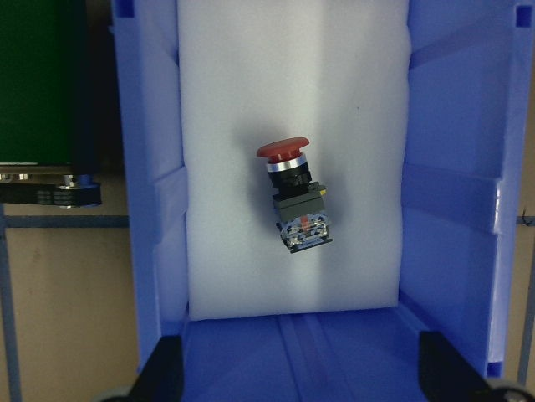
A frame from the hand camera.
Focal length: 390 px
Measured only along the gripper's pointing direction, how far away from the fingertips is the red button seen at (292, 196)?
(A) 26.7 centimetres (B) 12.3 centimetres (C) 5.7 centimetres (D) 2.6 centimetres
(B)
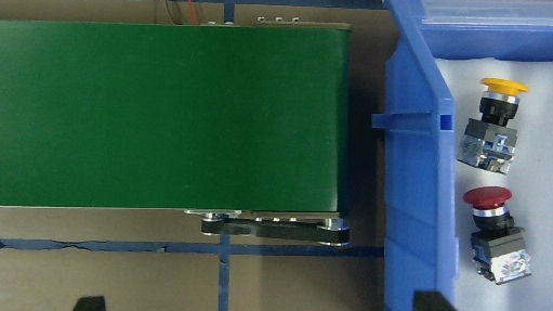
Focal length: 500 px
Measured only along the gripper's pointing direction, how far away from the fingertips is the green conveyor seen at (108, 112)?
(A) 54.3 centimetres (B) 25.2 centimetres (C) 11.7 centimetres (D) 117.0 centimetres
(B)
